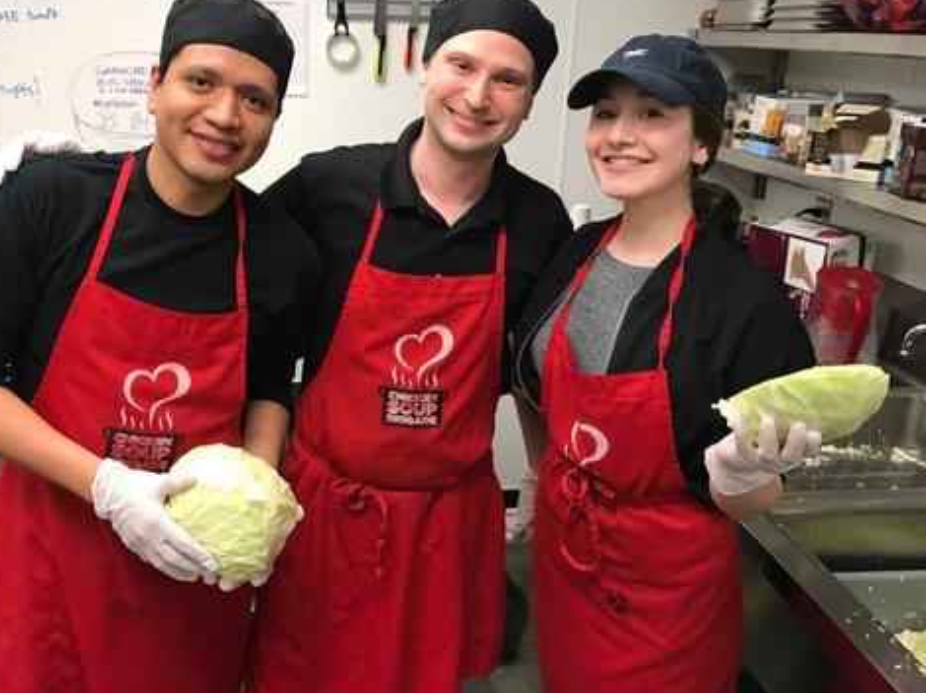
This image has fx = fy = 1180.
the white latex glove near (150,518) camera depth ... 1.5 m
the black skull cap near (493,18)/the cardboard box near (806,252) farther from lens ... The cardboard box
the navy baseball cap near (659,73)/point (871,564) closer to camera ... The navy baseball cap near (659,73)
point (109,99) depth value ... 2.6 m
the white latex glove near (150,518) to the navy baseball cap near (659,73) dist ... 0.9 m
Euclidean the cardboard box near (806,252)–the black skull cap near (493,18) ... 1.0 m
